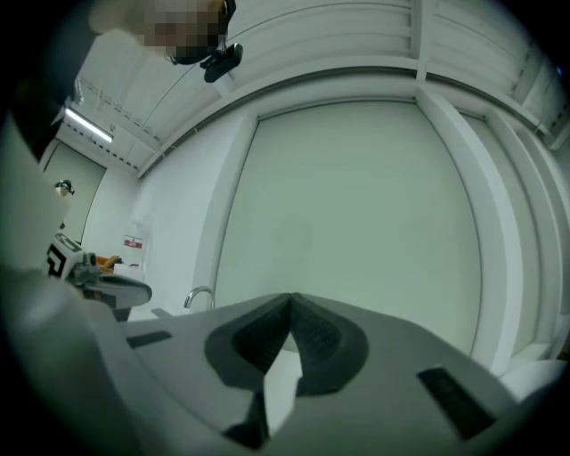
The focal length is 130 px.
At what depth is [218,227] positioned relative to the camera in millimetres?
832

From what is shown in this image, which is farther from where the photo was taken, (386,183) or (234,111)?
(234,111)

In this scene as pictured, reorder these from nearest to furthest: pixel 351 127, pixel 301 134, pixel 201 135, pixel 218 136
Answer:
pixel 351 127, pixel 301 134, pixel 218 136, pixel 201 135

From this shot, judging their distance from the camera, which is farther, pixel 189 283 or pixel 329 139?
pixel 329 139

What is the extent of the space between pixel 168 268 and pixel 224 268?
450 millimetres

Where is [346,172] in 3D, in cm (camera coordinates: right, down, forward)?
(34.3, -31.6, 72.0)

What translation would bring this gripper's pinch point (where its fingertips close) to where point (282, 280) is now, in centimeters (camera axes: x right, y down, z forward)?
(-1.6, 21.4, 53.6)

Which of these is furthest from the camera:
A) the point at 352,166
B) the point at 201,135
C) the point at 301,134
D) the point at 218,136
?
the point at 201,135

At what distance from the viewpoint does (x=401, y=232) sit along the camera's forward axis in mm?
526

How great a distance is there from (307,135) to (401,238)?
935 mm

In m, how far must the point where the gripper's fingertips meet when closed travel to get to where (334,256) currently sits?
0.55

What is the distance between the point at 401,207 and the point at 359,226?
25.2cm

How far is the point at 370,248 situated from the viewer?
1.828 feet

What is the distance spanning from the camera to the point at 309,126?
3.133 feet

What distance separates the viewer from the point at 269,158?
965mm

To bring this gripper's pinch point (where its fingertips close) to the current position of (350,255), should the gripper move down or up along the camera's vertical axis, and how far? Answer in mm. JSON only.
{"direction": "down", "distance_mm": 80}

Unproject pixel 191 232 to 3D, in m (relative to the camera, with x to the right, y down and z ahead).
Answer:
(-0.609, 0.042, 0.756)

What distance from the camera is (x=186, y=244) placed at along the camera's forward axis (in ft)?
2.44

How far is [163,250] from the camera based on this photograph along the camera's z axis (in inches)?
33.08

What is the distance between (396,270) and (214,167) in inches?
50.74

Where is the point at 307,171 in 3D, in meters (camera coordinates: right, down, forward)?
(0.128, -0.346, 0.808)

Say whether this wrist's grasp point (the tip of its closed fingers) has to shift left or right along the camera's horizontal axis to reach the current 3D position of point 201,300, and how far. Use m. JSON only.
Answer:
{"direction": "left", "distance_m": 0.506}

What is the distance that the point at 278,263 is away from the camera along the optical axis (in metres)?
0.68

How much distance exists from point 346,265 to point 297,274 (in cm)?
23.3

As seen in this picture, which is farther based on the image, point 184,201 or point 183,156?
point 183,156

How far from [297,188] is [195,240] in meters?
0.69

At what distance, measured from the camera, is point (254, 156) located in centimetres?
104.1
